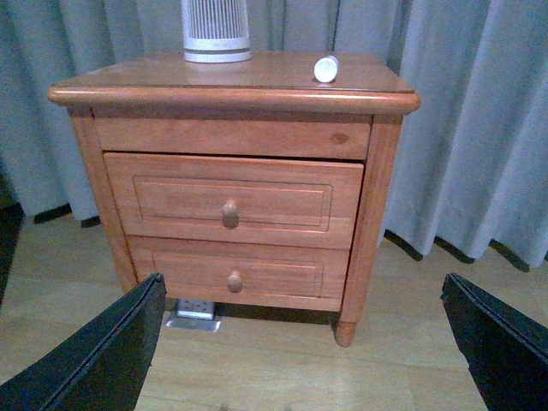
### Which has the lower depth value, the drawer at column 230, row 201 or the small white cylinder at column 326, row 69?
That would be the small white cylinder.

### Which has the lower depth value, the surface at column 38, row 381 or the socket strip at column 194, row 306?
That would be the surface at column 38, row 381.

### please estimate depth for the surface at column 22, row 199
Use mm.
Somewhere near 976 mm.

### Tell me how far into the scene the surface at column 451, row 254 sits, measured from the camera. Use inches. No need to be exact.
Close to 36 in.

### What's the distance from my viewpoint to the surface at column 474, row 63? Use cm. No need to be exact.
That's 65 cm.

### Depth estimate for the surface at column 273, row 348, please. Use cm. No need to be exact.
68 cm from the camera.

